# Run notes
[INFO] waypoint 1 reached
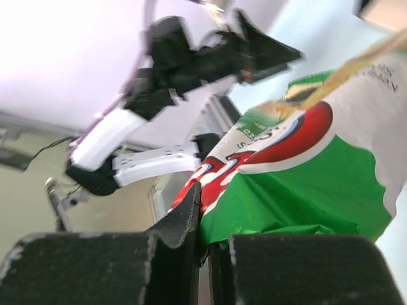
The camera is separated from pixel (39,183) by 87 cm.
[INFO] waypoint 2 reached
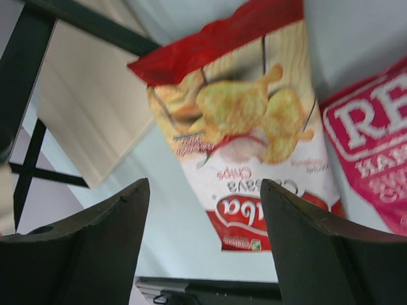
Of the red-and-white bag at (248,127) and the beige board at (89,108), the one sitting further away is the beige board.
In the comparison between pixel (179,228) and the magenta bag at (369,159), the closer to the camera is the magenta bag at (369,159).
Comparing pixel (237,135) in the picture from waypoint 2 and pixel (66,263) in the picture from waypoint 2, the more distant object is pixel (237,135) in the picture from waypoint 2.
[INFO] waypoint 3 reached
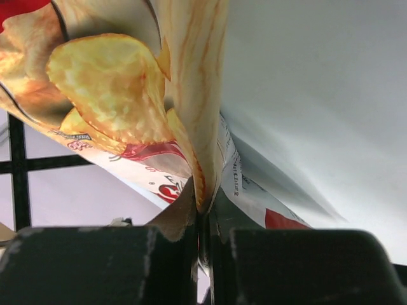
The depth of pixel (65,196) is 77 cm.
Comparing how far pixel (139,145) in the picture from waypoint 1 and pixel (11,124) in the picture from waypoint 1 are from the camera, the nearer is pixel (11,124) in the picture from waypoint 1.
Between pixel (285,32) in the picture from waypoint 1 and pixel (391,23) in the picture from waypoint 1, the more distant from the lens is pixel (285,32) in the picture from waypoint 1.
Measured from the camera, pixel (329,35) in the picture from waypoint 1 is 53 cm away.
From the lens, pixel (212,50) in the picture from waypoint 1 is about 40 cm away.
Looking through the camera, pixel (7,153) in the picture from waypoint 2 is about 17 cm away.
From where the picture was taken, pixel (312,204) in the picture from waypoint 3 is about 21 cm away.
